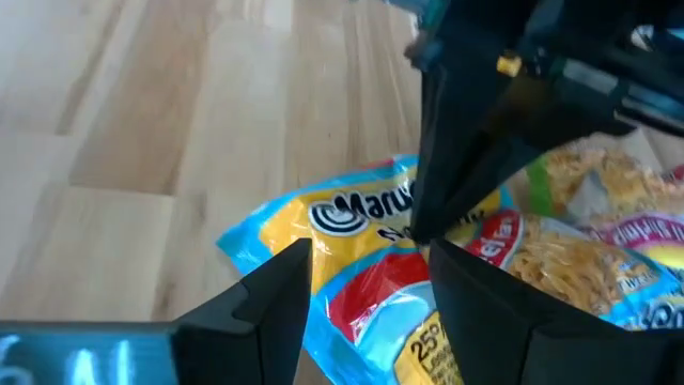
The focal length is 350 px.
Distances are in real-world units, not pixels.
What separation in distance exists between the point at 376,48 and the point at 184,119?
5.28 inches

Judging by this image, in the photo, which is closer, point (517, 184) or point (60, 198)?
point (60, 198)

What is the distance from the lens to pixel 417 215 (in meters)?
0.143

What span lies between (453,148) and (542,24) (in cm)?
4.6

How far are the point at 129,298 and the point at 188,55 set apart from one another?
0.403 feet

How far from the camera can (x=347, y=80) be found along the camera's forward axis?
0.681 ft

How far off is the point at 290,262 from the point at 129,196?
92 mm

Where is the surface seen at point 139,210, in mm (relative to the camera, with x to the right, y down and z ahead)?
(-81, 6, 137)

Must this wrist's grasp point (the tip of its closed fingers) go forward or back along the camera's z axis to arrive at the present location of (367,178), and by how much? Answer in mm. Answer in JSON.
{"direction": "forward", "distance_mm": 45}

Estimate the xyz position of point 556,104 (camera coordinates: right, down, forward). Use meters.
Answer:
(0.067, -0.029, 0.108)

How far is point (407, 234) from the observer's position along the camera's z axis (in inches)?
5.63

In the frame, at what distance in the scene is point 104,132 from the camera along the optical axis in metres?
0.146

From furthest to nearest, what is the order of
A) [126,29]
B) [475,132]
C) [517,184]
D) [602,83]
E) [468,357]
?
[517,184]
[126,29]
[475,132]
[602,83]
[468,357]

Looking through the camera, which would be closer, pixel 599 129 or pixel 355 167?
pixel 599 129

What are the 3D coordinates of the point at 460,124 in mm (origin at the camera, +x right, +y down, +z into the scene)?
(41, -25, 122)

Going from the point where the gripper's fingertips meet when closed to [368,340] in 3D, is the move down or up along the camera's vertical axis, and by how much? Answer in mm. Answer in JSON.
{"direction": "down", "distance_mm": 27}

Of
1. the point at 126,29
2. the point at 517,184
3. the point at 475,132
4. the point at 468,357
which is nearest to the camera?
the point at 468,357

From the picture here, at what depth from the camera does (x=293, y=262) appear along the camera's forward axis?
0.085 meters

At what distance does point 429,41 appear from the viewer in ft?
0.352

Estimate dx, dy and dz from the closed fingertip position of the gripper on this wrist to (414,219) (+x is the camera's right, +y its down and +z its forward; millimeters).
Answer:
(19, -9, 35)

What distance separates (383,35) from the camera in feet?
0.782

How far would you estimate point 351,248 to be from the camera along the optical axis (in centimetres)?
12.4

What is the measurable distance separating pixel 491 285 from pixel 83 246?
0.136 m

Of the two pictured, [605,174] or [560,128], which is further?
[605,174]

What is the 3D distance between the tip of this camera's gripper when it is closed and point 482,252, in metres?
0.051

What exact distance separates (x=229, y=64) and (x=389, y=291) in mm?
144

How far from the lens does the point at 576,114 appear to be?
110 mm
